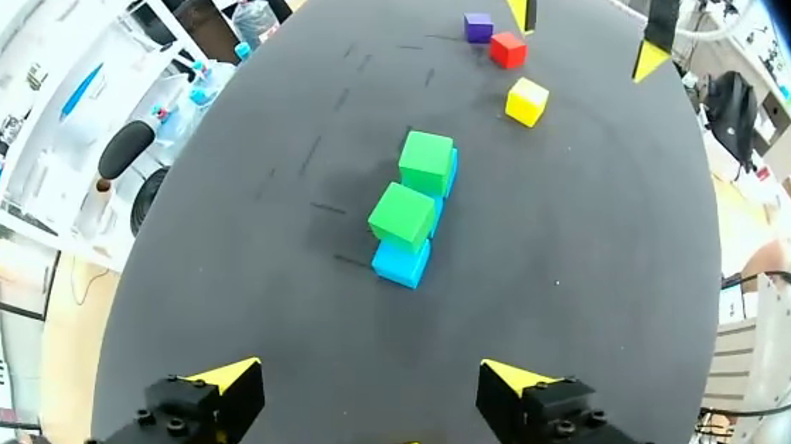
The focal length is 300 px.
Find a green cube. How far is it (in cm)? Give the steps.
Pixel: (401, 219)
Opposite edges: (376, 206), (428, 228)
Size in the image = √((428 − 376)² + (228 − 206)²) = 56 px
True size ≈ 3.3 cm
Distance from the camera = focal length × true size ÷ size in the image = 300 × 3.3 ÷ 56 = 17.7 cm
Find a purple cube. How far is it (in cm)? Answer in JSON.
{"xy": [478, 26], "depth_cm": 25.4}
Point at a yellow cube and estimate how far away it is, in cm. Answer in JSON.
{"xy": [527, 99], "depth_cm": 20.9}
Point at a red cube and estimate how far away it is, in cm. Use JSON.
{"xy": [507, 50], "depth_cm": 23.4}
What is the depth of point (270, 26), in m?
1.410
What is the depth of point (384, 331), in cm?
21.1
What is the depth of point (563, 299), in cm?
18.7
